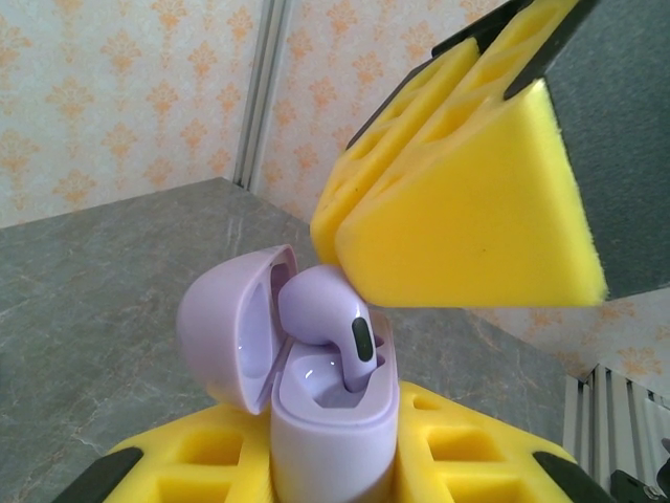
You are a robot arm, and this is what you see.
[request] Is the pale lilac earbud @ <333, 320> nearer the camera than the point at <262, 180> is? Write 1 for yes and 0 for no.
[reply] 1
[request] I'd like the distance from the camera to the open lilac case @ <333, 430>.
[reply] 6 centimetres.
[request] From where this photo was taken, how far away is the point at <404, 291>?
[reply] 7 centimetres.
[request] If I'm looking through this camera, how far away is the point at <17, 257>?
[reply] 49 centimetres.
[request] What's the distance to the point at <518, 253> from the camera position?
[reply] 6 centimetres.
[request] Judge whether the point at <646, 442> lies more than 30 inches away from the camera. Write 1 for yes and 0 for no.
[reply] 0
